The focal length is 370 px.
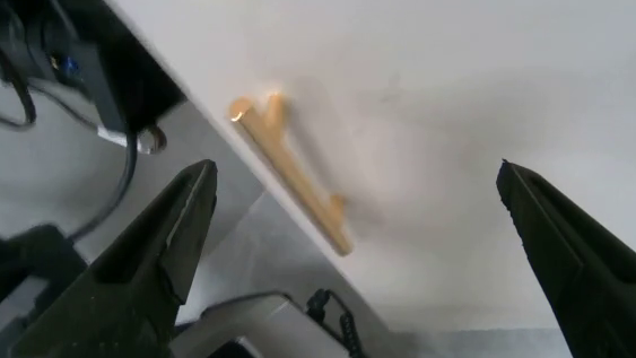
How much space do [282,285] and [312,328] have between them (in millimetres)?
283

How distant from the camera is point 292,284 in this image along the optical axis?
0.87 meters

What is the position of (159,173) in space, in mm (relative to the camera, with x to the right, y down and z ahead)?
(-340, -12, 801)

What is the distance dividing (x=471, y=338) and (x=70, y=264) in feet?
2.22

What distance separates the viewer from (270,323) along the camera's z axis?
1.987 ft

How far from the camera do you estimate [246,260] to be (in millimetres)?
958

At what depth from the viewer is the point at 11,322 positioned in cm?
44.1

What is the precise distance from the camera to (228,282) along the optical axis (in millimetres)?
941

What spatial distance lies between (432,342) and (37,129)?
79.1 centimetres

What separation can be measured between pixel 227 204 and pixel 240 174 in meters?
0.09

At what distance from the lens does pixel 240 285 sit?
926 millimetres

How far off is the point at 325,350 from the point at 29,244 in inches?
17.69

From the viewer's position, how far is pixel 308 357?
1.918 feet

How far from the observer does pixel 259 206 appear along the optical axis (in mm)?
1025

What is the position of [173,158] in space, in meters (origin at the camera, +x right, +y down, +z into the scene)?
(-0.314, -0.044, 0.809)

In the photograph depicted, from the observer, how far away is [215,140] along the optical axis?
0.87 meters

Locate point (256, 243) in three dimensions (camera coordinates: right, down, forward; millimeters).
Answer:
(-160, 169, 971)

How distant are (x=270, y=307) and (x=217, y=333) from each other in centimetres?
9.4
